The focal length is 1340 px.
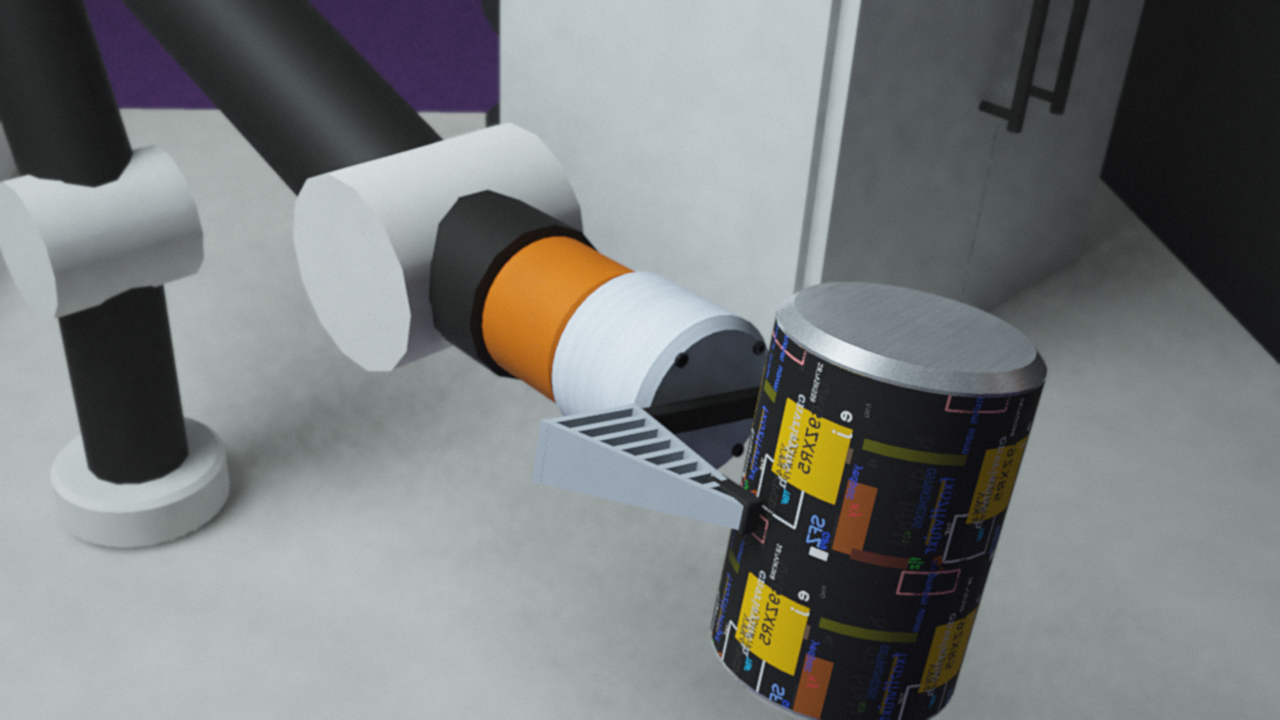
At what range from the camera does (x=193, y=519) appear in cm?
83.4

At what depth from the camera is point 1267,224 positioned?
1198 mm

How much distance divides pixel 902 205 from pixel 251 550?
19.95 inches

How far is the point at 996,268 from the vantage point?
3.680 ft

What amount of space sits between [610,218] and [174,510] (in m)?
0.404

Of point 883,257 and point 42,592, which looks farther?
point 883,257

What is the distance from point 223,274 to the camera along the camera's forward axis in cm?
112.6

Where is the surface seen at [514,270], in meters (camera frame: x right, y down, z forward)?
(-0.044, -0.031, 0.468)

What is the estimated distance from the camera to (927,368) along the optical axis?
1.089 ft

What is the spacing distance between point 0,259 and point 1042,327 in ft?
2.886

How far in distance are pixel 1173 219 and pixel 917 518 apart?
1134mm

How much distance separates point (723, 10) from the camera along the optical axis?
894 mm

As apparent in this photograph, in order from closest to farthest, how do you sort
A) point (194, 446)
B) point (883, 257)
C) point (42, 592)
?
point (42, 592) → point (194, 446) → point (883, 257)

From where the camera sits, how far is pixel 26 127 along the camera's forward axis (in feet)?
2.366

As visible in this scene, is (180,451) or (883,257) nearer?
(180,451)

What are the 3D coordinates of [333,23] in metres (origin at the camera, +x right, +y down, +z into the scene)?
(-0.900, -0.988, 3.928)

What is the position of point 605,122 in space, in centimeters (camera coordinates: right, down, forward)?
(-2.6, -18.1, 101.7)

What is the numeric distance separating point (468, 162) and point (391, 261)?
0.185 ft

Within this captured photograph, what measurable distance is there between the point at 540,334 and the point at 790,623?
0.460 ft

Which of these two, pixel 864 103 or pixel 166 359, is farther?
pixel 864 103

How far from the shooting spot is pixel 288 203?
124.8 centimetres

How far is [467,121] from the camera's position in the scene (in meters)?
1.443

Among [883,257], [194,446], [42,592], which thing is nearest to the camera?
[42,592]
